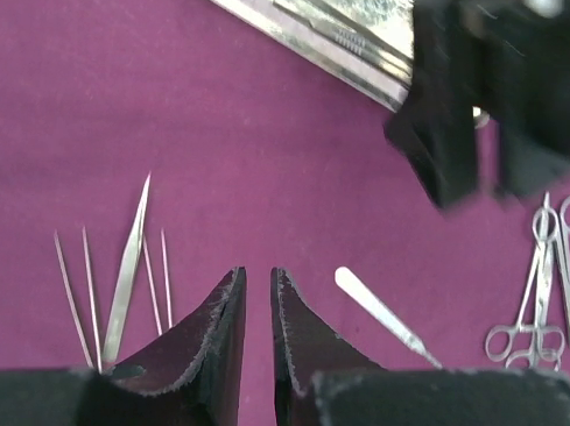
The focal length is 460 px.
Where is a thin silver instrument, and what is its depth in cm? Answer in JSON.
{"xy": [131, 255], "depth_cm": 29.9}
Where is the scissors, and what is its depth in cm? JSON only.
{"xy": [537, 352], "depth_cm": 38.1}
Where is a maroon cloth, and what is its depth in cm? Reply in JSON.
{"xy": [71, 69], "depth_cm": 27.4}
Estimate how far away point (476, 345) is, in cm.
36.8
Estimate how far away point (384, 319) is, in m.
0.347
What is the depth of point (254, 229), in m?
0.315
